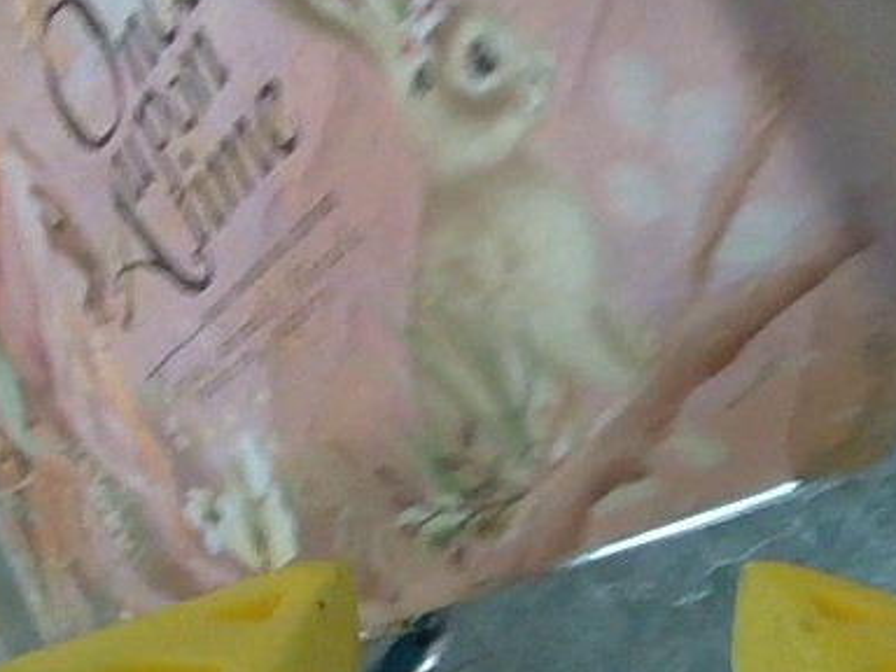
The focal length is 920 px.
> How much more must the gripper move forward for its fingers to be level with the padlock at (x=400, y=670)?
about 5.4 cm
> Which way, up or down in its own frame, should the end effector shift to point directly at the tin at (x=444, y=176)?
up
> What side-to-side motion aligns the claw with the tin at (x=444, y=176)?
1.3 cm left
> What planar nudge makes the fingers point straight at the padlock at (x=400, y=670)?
2.8 cm left and 7.5 cm down
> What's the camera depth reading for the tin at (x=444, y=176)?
about 11.4 cm
